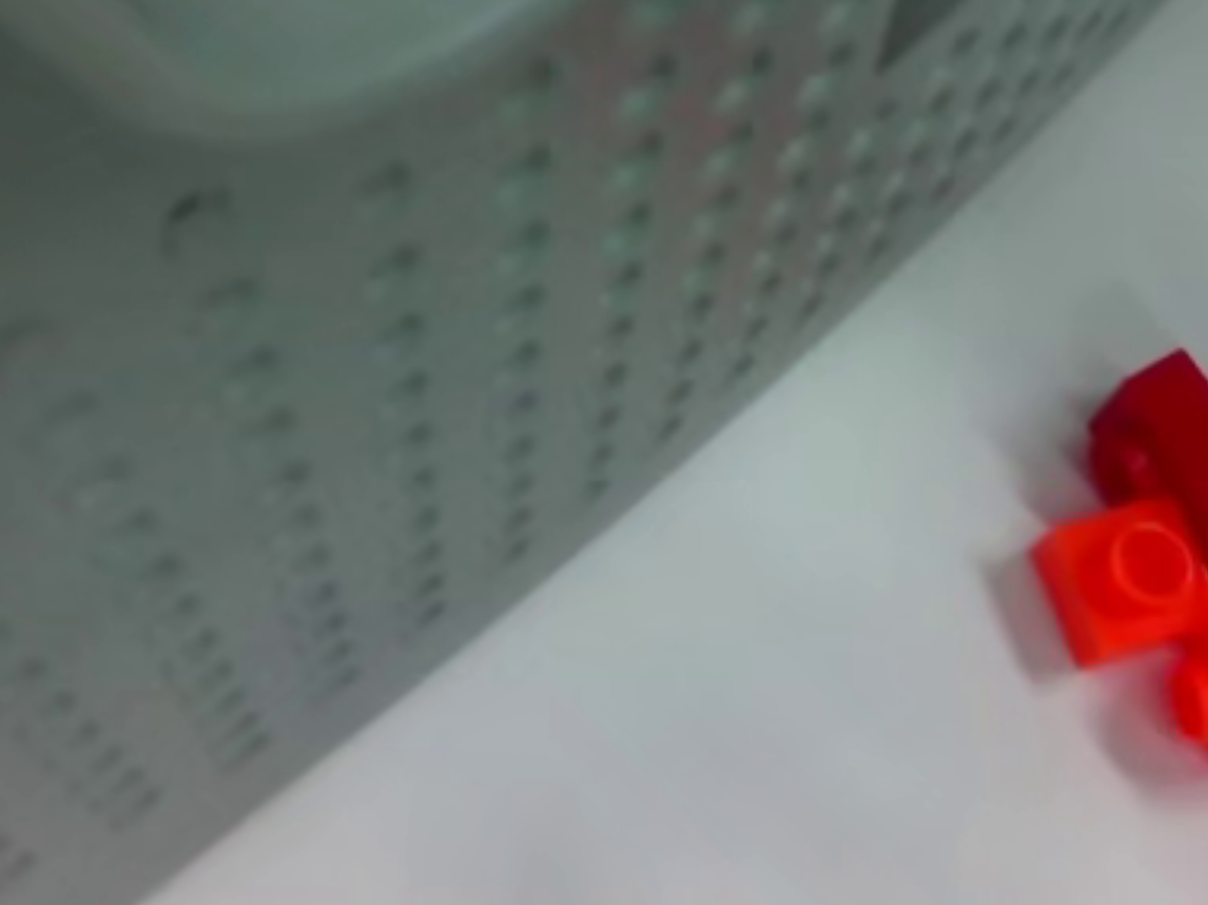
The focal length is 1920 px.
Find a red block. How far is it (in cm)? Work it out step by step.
Pixel: (1130, 590)
Edges: (1058, 609), (1194, 551)
Span in the image = √((1194 - 1058)² + (609 - 551)²) = 148 px
Actual span ≈ 1.7 cm
Depth = focal length × actual span / span in the image = 1920 × 1.7 / 148 = 22.1 cm
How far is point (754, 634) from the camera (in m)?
0.225
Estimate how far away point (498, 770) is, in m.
0.218
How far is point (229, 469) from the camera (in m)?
0.120
